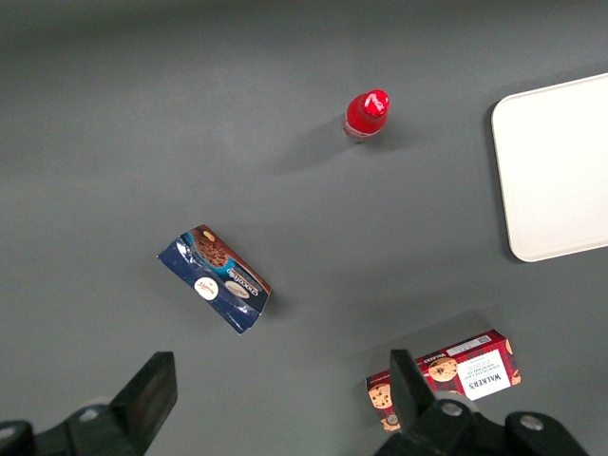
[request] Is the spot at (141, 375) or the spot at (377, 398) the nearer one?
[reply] The spot at (141, 375) is nearer the lens.
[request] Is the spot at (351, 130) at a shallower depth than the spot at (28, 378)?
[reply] Yes.
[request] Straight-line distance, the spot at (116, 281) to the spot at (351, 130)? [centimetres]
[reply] My estimate is 43.0 cm.
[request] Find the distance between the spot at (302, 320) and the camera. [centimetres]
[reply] It's about 59.5 cm away.
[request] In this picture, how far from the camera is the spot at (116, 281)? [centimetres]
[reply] Close to 58.1 cm.
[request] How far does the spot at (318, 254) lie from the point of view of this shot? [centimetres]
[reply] Its depth is about 57.6 cm.
